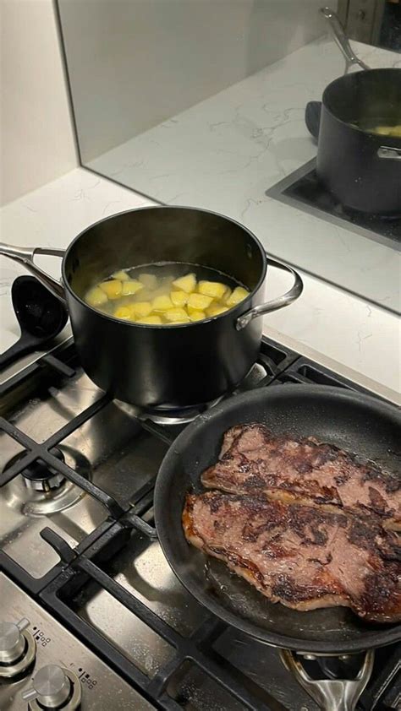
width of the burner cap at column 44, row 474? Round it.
~5 centimeters

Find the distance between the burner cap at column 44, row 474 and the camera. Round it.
~129 centimeters

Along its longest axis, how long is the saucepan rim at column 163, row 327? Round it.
~21 centimeters

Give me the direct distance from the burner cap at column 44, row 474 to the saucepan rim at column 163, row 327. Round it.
~21 centimeters

